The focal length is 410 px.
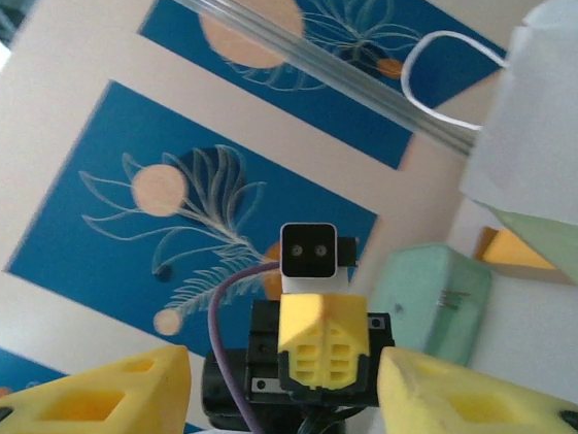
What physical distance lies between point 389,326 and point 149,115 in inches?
26.76

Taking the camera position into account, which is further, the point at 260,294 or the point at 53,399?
the point at 260,294

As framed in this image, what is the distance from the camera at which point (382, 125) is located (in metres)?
0.902

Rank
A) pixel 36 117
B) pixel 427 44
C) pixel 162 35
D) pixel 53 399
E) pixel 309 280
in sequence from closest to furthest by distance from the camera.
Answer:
pixel 53 399, pixel 309 280, pixel 427 44, pixel 36 117, pixel 162 35

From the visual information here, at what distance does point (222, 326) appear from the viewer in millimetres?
790

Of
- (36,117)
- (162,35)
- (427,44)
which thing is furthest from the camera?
(162,35)

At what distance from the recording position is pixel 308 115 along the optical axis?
0.867m

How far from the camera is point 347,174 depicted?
87.5 cm

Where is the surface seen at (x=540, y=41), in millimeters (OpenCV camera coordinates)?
(216, -151, 352)

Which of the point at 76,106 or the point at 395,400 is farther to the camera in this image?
the point at 76,106

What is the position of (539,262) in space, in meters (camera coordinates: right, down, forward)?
(0.325, 0.059, 0.530)

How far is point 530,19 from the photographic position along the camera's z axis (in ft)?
1.220

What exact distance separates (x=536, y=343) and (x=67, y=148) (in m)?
0.838

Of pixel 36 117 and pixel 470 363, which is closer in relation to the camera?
pixel 470 363

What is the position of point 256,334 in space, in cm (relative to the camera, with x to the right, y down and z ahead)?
(-2.3, 8.2, 28.1)

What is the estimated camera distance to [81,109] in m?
0.776

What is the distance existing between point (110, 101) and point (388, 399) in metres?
0.839

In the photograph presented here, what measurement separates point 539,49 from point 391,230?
565 millimetres

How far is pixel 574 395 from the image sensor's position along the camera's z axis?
0.453 metres

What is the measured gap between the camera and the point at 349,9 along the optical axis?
705 mm

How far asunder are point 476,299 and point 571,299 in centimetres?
13.9

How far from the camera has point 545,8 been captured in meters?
0.355

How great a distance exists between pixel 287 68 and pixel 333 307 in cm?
75.3
